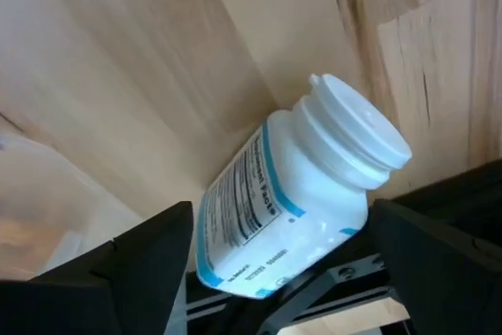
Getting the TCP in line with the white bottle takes 4 mm left and 9 mm up.
